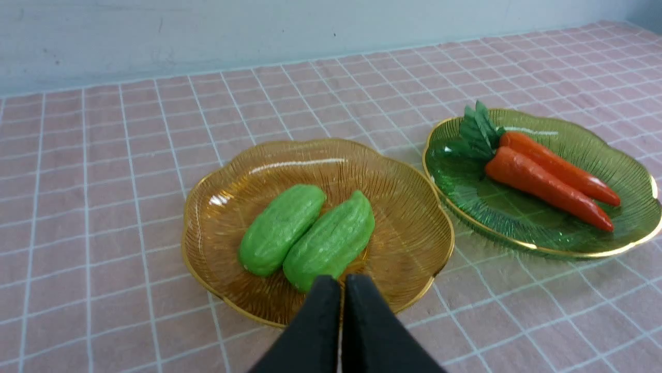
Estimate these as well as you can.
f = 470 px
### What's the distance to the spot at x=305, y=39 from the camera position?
Approx. 731 millimetres

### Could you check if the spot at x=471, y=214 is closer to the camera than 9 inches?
No

